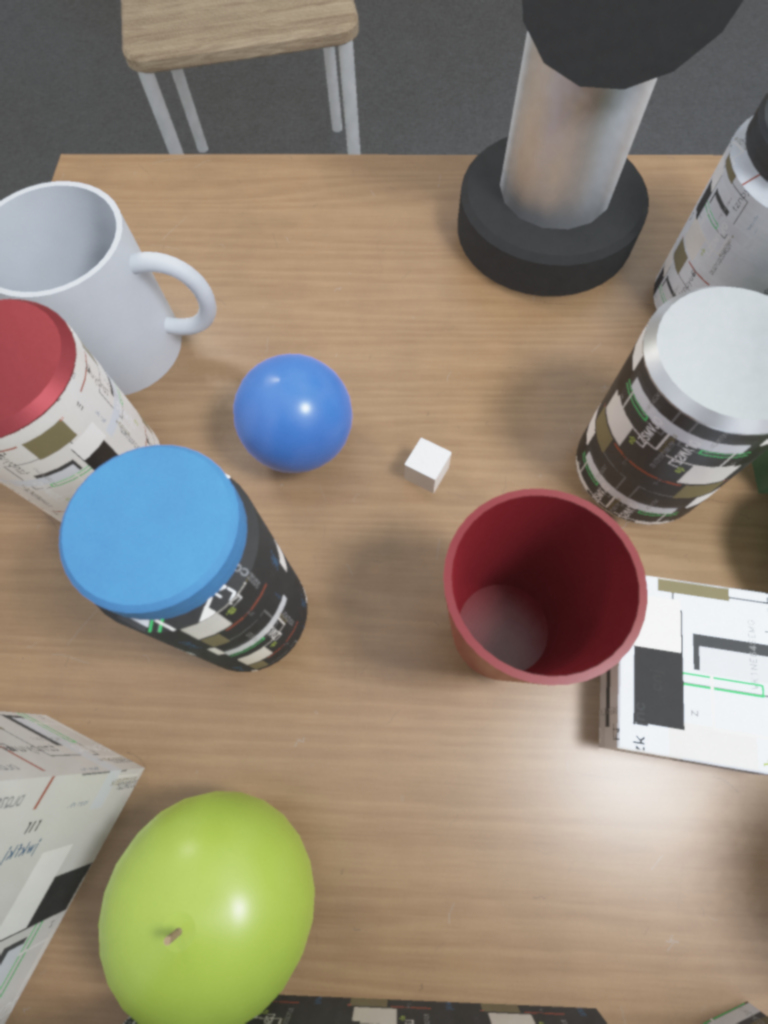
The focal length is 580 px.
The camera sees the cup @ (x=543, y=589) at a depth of 296 mm.
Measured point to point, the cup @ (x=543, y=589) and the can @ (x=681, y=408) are 109 mm apart.
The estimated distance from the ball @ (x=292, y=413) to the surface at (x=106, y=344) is 125 mm.
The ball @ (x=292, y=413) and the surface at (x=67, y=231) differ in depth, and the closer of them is the ball @ (x=292, y=413).
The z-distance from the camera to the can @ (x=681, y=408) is 234 mm.
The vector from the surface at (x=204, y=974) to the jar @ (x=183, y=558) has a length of 142 mm.
